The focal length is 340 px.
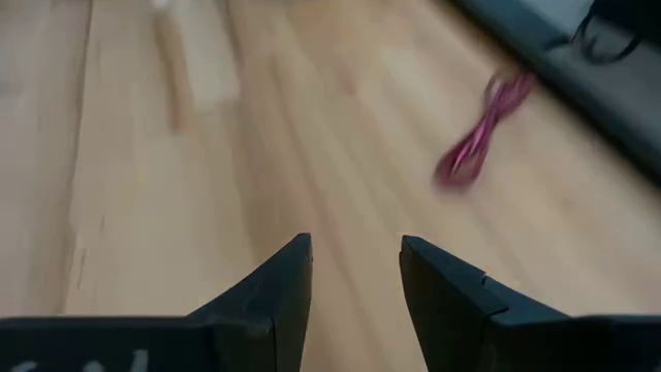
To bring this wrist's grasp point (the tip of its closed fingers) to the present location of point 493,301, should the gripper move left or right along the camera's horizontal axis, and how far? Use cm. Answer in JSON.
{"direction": "right", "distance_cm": 2.1}

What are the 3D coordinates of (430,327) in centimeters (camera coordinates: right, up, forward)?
(2.5, -3.5, 8.3)

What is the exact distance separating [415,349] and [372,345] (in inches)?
0.92

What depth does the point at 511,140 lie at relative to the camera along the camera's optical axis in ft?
0.872

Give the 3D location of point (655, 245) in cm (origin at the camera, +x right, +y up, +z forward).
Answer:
(21.0, -3.7, 21.4)

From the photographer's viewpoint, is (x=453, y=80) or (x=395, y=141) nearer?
(x=395, y=141)

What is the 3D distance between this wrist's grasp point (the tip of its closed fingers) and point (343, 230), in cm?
11.1

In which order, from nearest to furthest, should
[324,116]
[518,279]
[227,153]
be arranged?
[518,279] < [227,153] < [324,116]

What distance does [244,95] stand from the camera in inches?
11.62

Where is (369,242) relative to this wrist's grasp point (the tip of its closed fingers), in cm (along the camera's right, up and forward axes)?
(1.6, -1.6, 10.6)

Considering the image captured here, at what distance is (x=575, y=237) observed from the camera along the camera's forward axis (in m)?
0.218

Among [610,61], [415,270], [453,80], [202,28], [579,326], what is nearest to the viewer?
[579,326]

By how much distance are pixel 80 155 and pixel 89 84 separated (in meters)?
0.089

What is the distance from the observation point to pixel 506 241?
0.709ft

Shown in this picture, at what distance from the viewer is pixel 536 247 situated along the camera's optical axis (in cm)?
21.3

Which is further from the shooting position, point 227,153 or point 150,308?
point 227,153

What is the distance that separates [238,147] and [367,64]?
15.0cm

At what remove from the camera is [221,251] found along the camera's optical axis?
0.211 metres

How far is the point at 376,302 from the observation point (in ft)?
0.637

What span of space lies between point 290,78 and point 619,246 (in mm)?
279

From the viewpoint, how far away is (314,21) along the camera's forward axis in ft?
1.194

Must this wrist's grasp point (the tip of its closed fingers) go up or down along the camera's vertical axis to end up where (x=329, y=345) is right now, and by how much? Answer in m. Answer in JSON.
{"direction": "down", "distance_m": 0.067}

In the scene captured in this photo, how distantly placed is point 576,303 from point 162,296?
24.2 centimetres

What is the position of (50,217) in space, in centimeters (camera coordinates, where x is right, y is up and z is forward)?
(-18.9, -2.0, 22.5)

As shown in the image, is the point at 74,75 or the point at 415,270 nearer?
the point at 415,270

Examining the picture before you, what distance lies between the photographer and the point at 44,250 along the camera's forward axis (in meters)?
0.212

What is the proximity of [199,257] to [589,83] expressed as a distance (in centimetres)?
33.2
